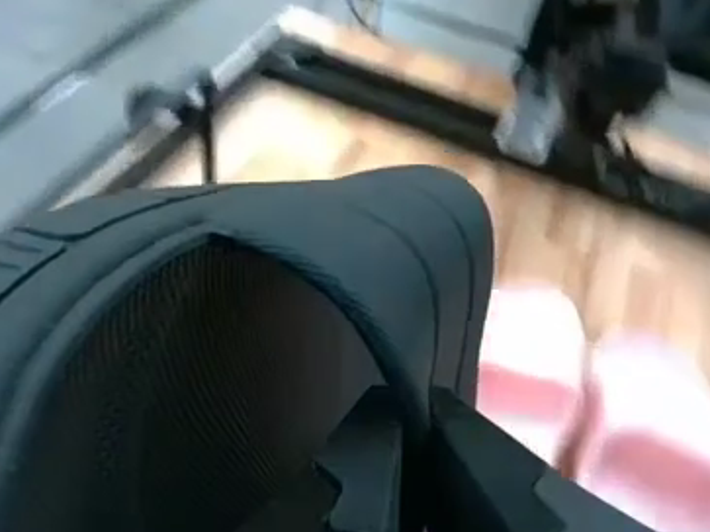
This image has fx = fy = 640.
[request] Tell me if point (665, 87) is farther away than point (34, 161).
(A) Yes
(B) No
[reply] (B)
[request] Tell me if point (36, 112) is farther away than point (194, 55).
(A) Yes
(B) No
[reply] (B)
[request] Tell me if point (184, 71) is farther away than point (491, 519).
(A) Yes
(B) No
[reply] (A)
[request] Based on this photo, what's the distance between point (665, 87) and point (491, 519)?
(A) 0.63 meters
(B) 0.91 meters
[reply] (A)
